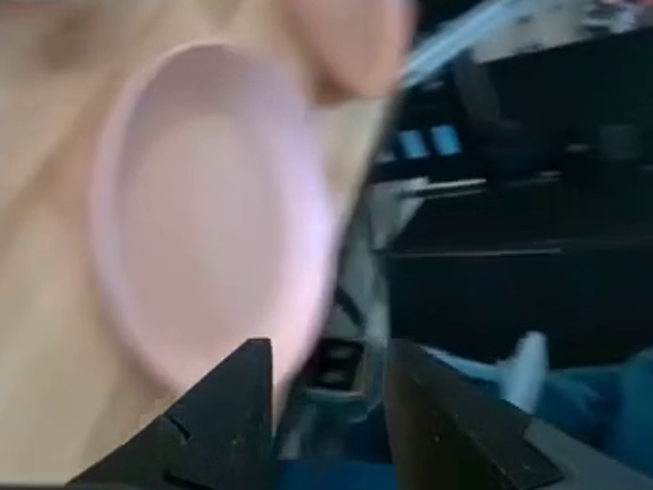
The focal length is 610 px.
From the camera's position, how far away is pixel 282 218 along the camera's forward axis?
415mm

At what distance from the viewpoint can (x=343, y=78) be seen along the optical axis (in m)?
0.48

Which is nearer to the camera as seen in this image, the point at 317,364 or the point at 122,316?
the point at 122,316

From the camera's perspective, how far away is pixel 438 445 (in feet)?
0.26

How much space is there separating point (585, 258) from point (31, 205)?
102.9 cm

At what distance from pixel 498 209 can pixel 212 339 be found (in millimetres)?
967

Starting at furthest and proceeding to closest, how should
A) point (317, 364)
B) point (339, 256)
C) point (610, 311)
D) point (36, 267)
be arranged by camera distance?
point (610, 311) → point (339, 256) → point (317, 364) → point (36, 267)

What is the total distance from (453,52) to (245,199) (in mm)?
302

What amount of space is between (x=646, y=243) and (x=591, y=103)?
1.149 feet

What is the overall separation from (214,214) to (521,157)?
46.1 centimetres

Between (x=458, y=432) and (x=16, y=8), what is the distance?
26.5 cm

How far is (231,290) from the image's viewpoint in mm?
368

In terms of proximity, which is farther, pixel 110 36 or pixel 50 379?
pixel 110 36

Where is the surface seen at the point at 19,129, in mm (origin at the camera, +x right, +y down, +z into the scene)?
(-131, -49, 253)

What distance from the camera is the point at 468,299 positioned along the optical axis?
3.830 ft

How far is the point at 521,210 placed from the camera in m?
1.20

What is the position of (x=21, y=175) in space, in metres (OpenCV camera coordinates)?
(-0.130, -0.030, 0.252)

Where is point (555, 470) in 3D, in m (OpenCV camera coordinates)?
(0.023, 0.023, 0.063)

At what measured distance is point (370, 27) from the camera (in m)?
0.53

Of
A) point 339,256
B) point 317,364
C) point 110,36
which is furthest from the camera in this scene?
point 339,256

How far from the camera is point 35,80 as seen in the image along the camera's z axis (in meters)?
0.26

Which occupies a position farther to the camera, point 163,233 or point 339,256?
point 339,256

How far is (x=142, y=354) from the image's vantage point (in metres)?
0.28
